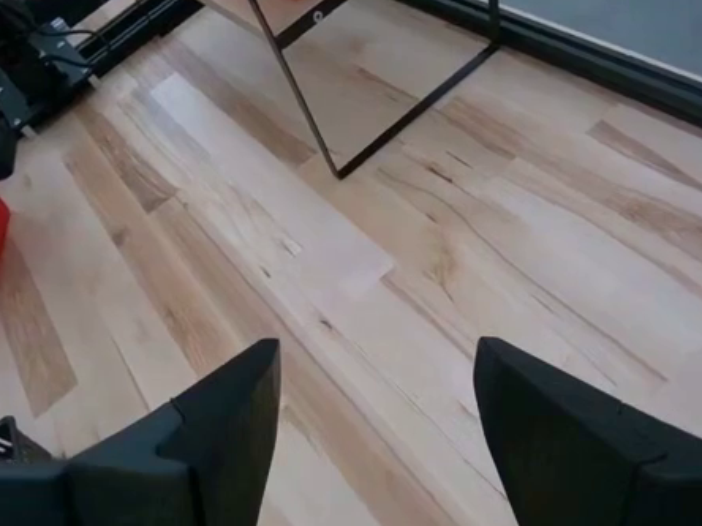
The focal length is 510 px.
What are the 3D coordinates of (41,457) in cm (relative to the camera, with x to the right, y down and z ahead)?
(-23.4, 14.7, 37.4)

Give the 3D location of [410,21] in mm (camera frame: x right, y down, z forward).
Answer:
(62, -256, 551)

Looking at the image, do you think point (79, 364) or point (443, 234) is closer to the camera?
point (443, 234)

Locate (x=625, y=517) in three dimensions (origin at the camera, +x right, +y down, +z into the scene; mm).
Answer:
(32, 30, 61)

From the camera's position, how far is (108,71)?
0.68 metres

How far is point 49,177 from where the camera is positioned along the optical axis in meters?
0.59

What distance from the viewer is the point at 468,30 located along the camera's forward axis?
1.694ft

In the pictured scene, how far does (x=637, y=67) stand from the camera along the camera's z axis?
41.8cm

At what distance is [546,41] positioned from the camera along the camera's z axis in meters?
0.46

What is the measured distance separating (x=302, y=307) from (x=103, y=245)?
240mm

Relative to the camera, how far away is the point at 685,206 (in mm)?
359

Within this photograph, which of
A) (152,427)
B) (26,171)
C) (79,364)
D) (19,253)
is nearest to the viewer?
(152,427)

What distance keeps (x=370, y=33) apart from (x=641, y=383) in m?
0.43

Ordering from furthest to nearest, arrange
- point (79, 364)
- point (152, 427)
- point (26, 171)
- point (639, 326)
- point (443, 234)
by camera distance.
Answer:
point (26, 171) > point (79, 364) > point (443, 234) > point (639, 326) > point (152, 427)

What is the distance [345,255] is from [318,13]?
0.18 m

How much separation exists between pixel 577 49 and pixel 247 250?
330 millimetres

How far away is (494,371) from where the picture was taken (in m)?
0.10

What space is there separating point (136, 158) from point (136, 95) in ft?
0.39

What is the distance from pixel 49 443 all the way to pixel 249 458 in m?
0.41

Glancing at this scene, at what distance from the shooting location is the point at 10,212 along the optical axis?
57.9 centimetres

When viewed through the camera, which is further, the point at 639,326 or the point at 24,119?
the point at 24,119

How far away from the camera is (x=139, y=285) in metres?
0.46

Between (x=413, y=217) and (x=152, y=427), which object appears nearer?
(x=152, y=427)
